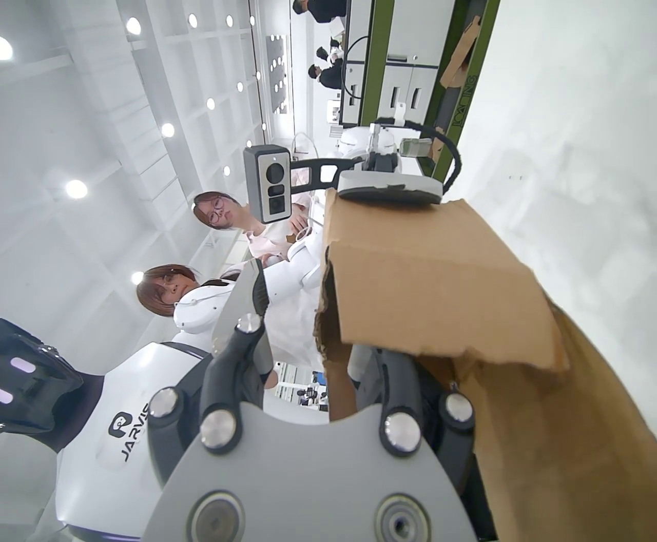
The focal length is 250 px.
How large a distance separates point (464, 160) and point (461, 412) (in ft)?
1.700

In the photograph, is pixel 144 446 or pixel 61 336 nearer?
pixel 144 446

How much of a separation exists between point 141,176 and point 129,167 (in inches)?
7.72

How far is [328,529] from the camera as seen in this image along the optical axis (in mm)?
42

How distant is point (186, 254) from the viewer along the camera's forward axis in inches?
191.99

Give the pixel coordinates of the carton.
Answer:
(431, 287)

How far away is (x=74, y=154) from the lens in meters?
3.060

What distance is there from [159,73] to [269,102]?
10.052 feet

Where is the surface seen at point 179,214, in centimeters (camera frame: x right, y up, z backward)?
(-261.3, 86.2, -453.1)

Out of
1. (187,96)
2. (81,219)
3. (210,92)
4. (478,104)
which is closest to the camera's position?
(478,104)

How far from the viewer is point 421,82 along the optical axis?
1.328m

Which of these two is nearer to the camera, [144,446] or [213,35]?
[144,446]

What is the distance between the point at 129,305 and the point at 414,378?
4.964 meters

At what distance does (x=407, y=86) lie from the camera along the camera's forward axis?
1.369 m

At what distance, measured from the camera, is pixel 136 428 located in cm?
31.9

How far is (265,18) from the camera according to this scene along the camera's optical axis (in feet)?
17.545

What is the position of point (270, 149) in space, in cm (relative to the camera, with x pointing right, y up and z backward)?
(-4.1, 9.4, -20.4)

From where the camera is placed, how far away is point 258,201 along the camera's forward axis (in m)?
0.221
